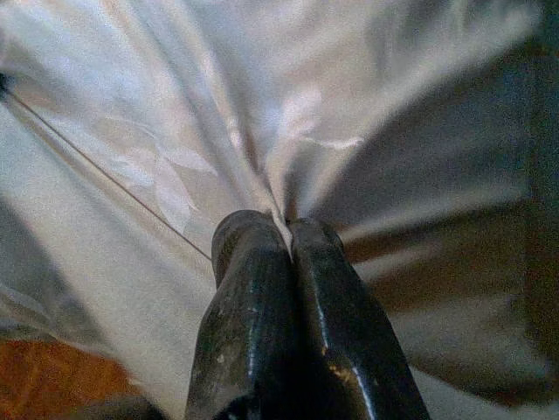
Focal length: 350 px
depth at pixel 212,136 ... 11.6 cm
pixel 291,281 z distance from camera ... 6.6 cm
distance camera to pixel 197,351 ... 6.1 cm
